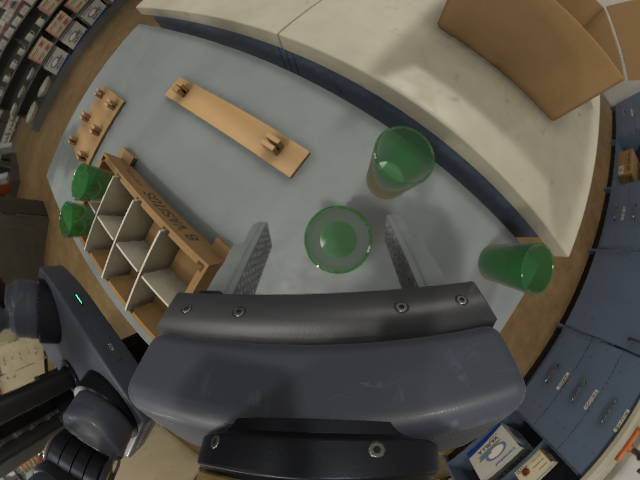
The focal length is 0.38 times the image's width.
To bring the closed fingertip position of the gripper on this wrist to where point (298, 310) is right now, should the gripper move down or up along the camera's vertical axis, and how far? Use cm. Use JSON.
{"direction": "down", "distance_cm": 2.7}

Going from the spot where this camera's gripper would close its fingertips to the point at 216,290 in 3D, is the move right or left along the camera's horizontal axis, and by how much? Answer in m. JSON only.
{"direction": "left", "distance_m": 0.051}

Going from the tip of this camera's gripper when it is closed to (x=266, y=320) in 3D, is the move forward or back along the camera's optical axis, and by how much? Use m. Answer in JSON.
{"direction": "back", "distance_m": 0.095}

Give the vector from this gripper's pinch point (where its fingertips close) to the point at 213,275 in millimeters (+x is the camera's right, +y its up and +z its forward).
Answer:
(-132, -49, 108)

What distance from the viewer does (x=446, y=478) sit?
3.454 feet

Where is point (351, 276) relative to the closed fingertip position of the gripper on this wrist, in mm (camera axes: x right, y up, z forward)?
(32, -49, 119)

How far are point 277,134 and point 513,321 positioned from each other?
60.26 inches

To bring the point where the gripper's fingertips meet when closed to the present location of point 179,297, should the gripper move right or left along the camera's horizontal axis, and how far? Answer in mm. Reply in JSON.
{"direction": "left", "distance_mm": 57}

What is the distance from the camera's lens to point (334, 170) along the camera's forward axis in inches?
11.20

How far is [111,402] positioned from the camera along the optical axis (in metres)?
0.257

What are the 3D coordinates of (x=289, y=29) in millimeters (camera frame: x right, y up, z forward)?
(-41, 280, 238)

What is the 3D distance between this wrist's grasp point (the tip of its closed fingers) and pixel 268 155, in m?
0.168

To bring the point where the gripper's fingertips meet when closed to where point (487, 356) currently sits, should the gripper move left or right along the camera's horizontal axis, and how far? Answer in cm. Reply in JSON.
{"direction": "right", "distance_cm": 3.8}

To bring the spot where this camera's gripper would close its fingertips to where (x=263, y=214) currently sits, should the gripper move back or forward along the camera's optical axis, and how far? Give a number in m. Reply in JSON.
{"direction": "forward", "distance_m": 0.128}

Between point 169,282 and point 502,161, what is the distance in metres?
0.437

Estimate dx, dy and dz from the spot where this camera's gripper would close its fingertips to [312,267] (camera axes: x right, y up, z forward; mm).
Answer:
(-14, -39, 123)

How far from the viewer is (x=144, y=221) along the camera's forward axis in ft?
0.922

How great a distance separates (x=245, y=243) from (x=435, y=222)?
0.760ft

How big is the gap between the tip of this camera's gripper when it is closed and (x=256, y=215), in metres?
0.155

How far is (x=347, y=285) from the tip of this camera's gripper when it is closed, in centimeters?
13.7
